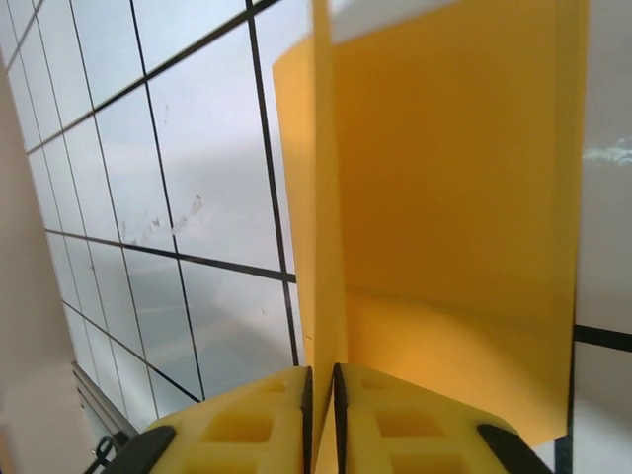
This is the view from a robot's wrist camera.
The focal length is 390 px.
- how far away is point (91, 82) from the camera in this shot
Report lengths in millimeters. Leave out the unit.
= 275
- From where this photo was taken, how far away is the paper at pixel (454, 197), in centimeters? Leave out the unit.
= 10
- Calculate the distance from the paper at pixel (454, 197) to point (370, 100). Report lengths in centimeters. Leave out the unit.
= 4
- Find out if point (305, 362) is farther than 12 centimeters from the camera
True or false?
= True
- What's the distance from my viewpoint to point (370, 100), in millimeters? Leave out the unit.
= 110
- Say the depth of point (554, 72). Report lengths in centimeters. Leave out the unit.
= 8
